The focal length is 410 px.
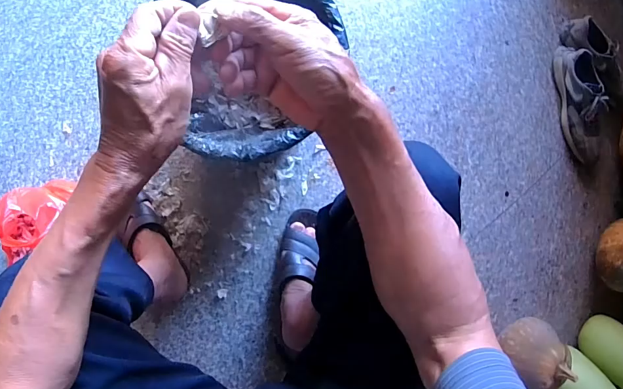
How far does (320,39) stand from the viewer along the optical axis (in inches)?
10.60

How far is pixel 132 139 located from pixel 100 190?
0.134ft

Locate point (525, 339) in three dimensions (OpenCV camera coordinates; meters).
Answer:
(0.415, 0.269, 0.651)

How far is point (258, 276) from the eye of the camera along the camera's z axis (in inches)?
29.60

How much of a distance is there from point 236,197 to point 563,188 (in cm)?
72.5

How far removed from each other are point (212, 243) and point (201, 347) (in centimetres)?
21.2

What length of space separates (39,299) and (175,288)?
0.460 m

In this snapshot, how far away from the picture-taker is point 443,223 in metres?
0.318

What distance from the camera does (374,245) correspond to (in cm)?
33.4

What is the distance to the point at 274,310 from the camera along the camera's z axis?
734 mm

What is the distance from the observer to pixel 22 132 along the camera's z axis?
2.356 ft

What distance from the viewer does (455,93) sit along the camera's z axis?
2.557ft

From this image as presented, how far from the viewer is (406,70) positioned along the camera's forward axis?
0.773 meters

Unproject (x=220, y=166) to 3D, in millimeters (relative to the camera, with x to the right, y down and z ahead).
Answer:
(-169, -53, 744)

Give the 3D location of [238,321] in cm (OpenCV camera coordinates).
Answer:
(-13.3, 24.5, 74.5)

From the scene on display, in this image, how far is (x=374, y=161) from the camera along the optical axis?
30.4 centimetres
